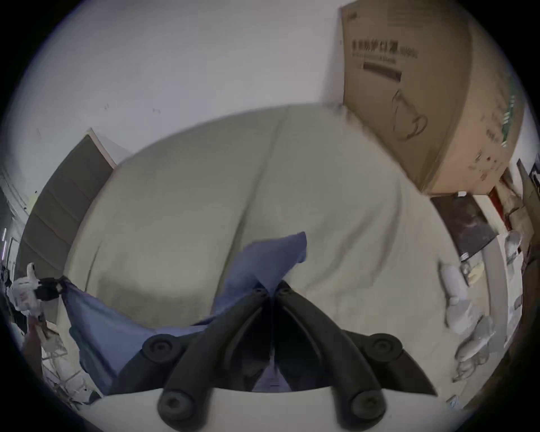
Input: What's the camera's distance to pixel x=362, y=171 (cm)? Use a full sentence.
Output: Pixel x=362, y=171 appears at a camera distance of 30.7cm.
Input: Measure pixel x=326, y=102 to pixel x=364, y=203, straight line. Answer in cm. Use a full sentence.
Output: As the crow flies, pixel x=326, y=102 to pixel x=364, y=203 is 63.2cm.
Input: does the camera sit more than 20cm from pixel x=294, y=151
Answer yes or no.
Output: yes
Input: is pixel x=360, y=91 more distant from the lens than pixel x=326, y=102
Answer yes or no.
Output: no
